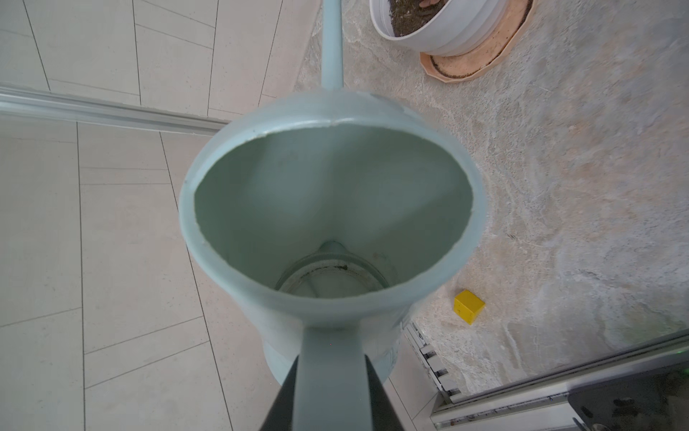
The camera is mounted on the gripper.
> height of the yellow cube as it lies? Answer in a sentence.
Its top is 28 millimeters up.
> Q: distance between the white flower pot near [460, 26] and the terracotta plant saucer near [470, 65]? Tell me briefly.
approx 80 millimeters
